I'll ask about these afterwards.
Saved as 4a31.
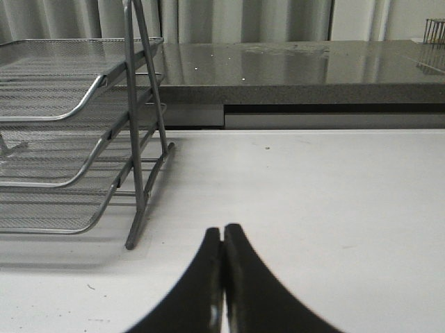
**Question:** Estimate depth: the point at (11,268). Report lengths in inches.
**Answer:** ~14.3 inches.

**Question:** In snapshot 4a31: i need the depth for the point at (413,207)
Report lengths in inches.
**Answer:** ~17.7 inches.

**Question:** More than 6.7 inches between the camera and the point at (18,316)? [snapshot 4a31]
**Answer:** Yes.

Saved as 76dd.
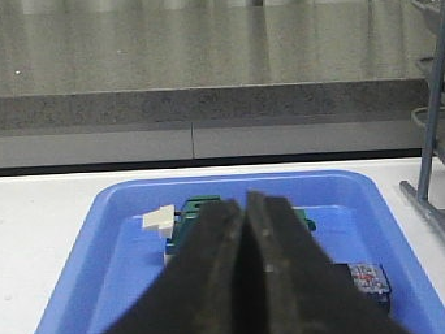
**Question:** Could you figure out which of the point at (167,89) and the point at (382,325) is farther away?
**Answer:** The point at (167,89).

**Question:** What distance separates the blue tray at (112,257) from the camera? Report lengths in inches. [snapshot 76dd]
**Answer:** ~21.9 inches.

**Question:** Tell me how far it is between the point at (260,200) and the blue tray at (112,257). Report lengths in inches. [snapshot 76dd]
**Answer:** ~17.9 inches.

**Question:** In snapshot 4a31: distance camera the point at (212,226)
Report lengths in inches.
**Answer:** ~16.6 inches.

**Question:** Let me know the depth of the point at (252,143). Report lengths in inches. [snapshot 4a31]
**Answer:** ~25.1 inches.

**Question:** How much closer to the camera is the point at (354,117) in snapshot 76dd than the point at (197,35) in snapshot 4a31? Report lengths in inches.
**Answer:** 20.5 inches.

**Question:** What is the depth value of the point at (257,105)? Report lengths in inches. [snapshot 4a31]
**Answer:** ~26.8 inches.

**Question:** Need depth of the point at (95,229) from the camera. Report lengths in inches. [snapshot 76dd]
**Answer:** ~21.9 inches.

